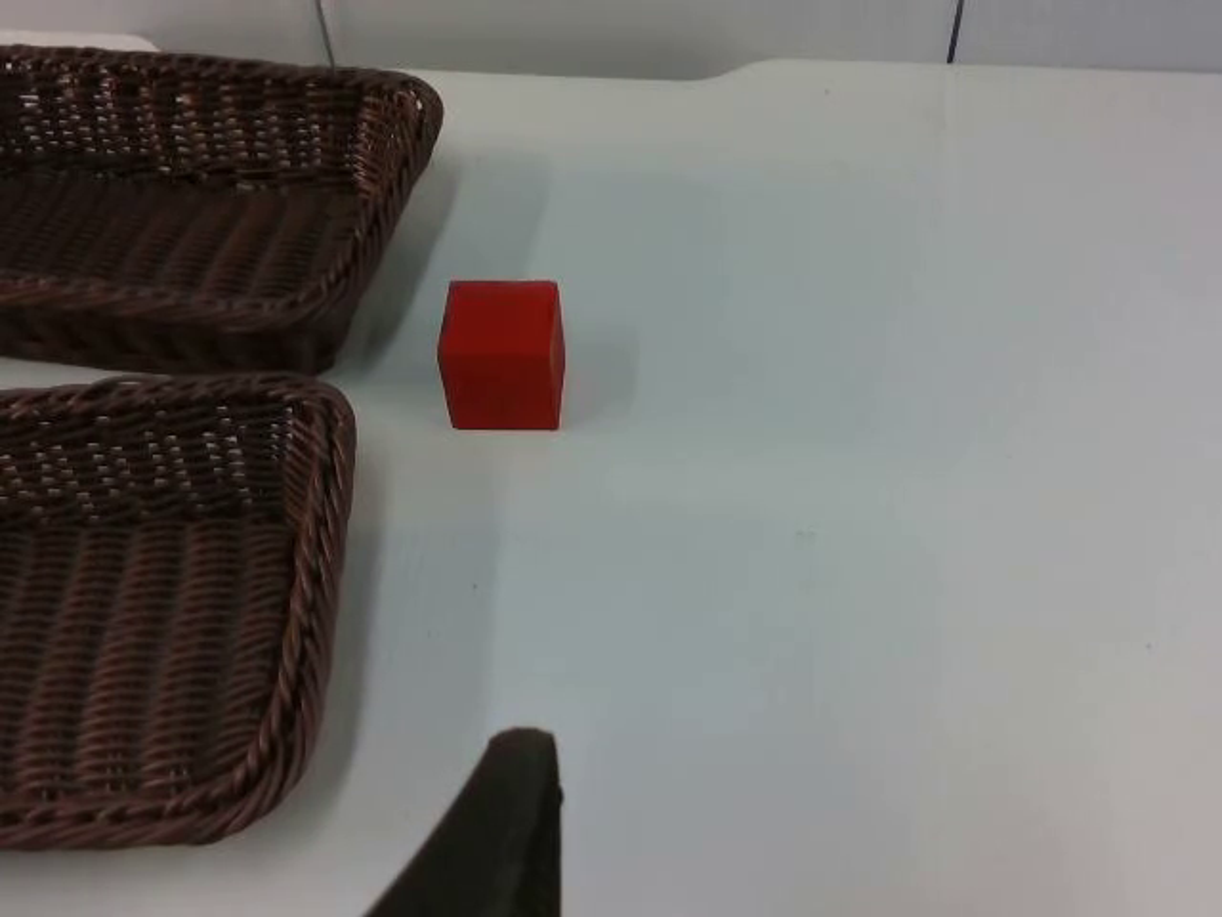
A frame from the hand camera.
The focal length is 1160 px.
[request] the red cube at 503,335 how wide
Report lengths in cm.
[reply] 6 cm.
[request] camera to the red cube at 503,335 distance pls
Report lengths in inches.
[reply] 20 in.
